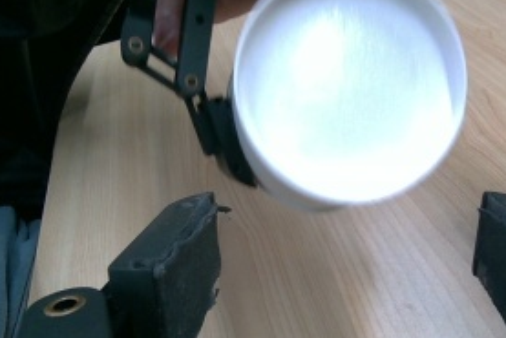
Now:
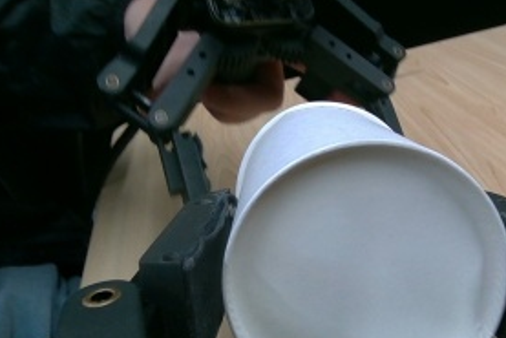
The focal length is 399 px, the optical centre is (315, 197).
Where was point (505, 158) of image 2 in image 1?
[501, 85]
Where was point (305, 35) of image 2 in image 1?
out of view
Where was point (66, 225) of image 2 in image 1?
[22, 164]
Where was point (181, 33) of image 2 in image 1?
out of view
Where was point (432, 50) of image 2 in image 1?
out of view
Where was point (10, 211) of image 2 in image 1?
out of view
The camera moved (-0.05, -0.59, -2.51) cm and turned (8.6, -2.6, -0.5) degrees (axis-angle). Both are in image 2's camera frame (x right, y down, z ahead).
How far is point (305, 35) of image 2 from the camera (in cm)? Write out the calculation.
In image 1: out of view, so can't triangulate
Depth by eye ≈ 18.8 cm
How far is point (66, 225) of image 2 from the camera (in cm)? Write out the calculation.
In image 1: (22, 164)
Lens distortion: small
Corrected for the turn = (22, 164) rotated by (-8.6, 2.6, 0.5) degrees = (49, 222)
Disparity in x = 49 - 66 = -17 px
Pixels from centre = 49 - 315 = -266 px
Depth = (focal length * move right - pixels from centre * move ahead) / disparity = (399 * (-0.05) - (-266) * (-2.51)) / (-17) = (-19.95 - 667.66) / (-17) = -687.61 / (-17) = 40.4 cm
